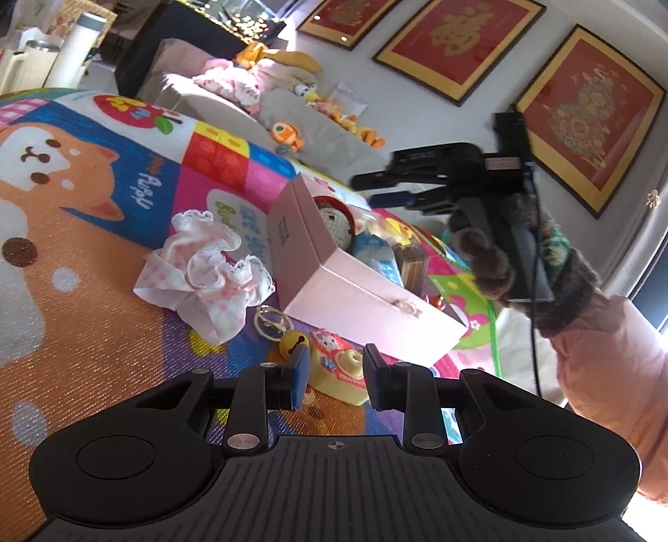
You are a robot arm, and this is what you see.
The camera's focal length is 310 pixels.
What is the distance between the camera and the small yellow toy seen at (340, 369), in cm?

In camera coordinates, the small yellow toy seen at (340, 369) has a depth of 19.7cm.

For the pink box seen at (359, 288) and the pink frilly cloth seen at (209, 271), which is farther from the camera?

Comparing the pink box seen at (359, 288) with the pink frilly cloth seen at (209, 271), the object at greater depth is the pink box.

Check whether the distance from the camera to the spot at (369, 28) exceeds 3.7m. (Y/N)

N

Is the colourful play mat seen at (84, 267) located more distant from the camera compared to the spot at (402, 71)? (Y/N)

N

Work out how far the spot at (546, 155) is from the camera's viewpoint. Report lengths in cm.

Relative to the camera, the spot at (546, 155) sits at a depth of 117.9cm.

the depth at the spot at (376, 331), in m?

Seen from the camera, the spot at (376, 331) lies at a depth of 0.274m.

